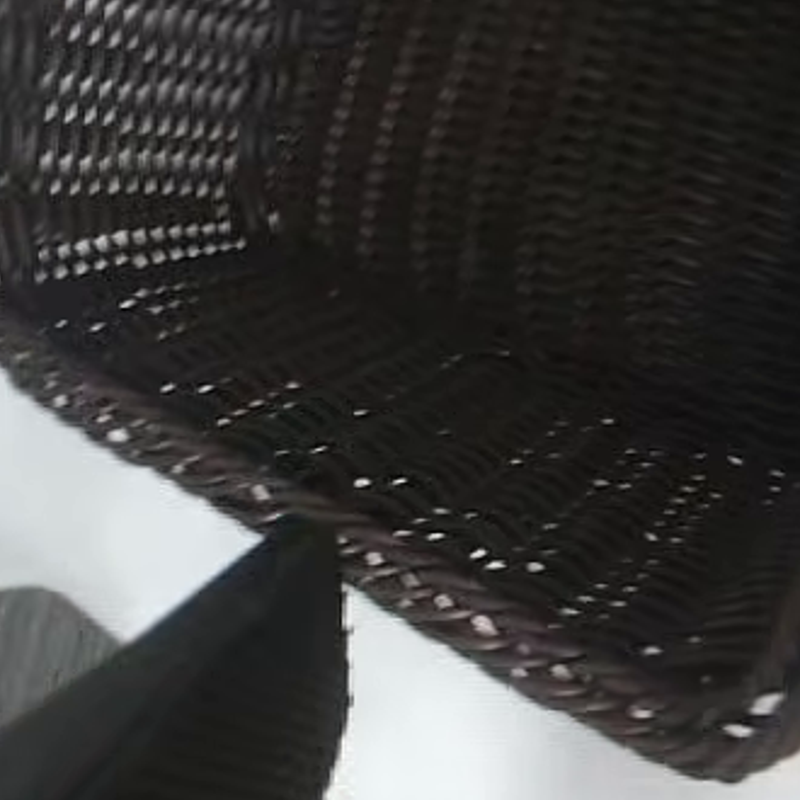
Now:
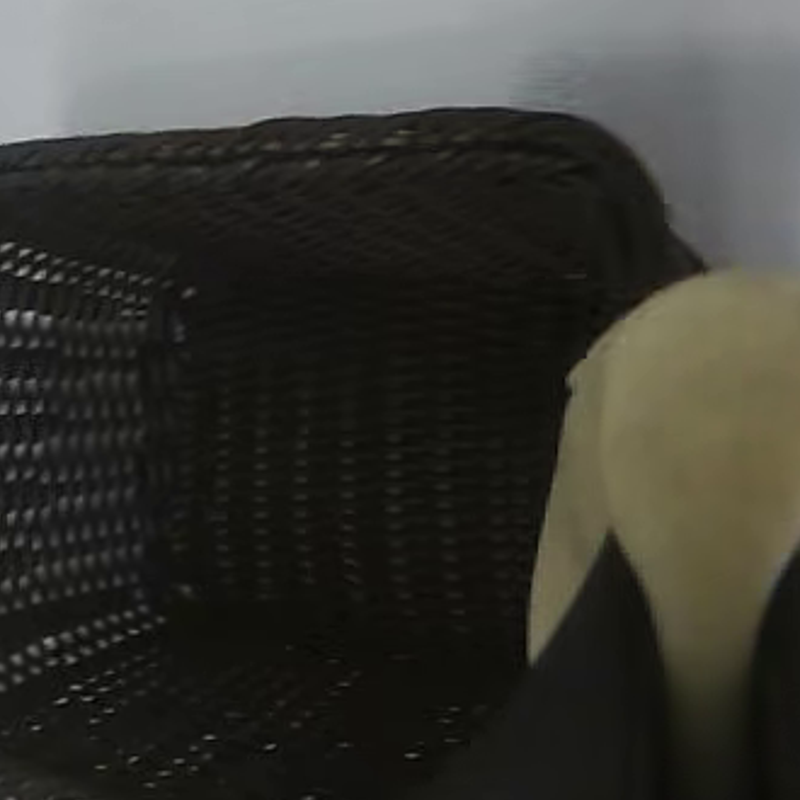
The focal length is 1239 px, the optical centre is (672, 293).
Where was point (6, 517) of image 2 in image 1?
[98, 86]
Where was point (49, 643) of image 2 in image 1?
[120, 239]
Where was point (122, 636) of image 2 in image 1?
[197, 251]
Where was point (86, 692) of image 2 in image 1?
[152, 302]
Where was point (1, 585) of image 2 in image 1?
[79, 161]
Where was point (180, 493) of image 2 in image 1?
[291, 112]
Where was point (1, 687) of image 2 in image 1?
[61, 273]
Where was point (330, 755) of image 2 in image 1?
[431, 443]
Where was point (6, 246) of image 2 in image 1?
out of view
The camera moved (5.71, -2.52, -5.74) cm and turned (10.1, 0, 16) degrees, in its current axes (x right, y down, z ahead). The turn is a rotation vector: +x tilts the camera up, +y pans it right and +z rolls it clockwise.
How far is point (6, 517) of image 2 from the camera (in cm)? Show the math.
Match in image 1: (98, 86)
Lens distortion: too large to triangulate
Estimated depth ≈ 42.8 cm
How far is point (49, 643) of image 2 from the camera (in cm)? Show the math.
Match in image 1: (120, 239)
Lens distortion: too large to triangulate
Estimated depth ≈ 42.8 cm
